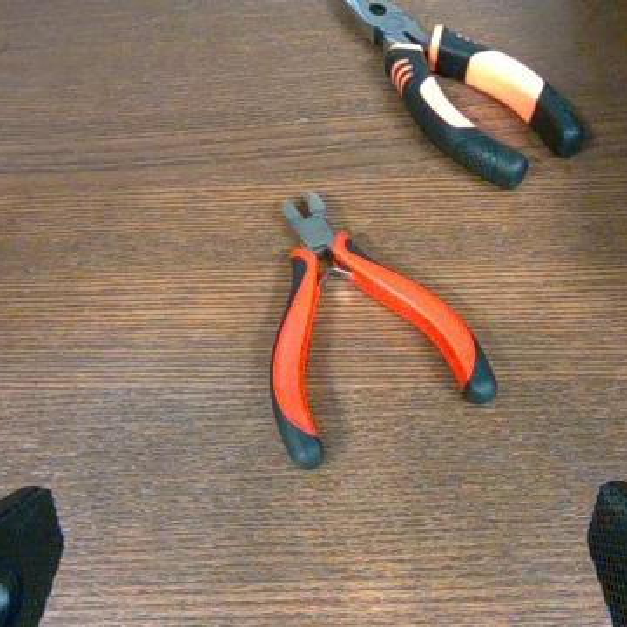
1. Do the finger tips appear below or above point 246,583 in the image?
Above.
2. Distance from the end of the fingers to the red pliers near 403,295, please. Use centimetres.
11.8 cm.
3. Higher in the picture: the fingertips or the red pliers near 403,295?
The red pliers near 403,295.
